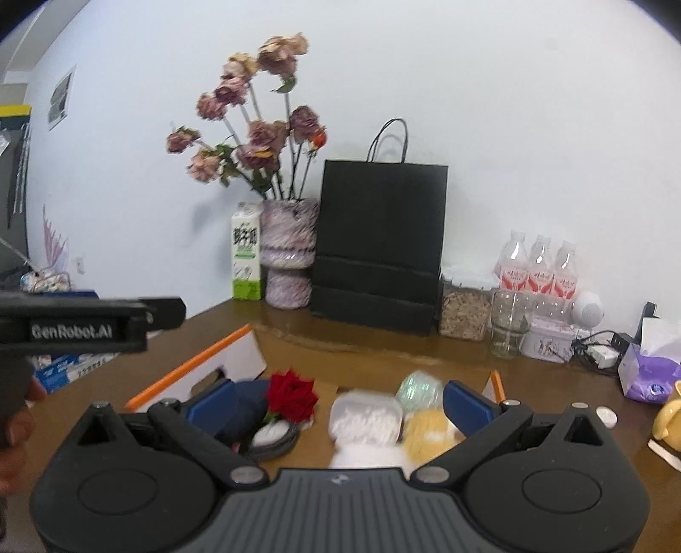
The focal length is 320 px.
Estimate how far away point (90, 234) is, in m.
1.081
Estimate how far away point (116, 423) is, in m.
0.065
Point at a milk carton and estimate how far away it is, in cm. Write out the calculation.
Location: (247, 283)
Opposite edges: (246, 202), (247, 299)
Size in the image = √((247 − 246)² + (299 − 202)²) = 97 px
Real size ≈ 23.0 cm
Depth = focal length × real size ÷ size in the image = 320 × 23.0 ÷ 97 = 75.9 cm
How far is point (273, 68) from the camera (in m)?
0.380
